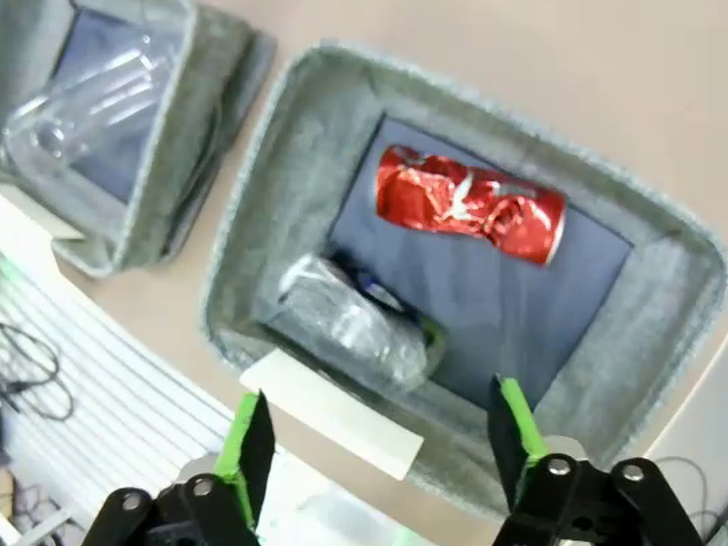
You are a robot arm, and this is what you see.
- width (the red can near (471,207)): 0.042 metres
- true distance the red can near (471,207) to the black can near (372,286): 0.108 metres
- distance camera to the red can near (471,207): 0.286 metres
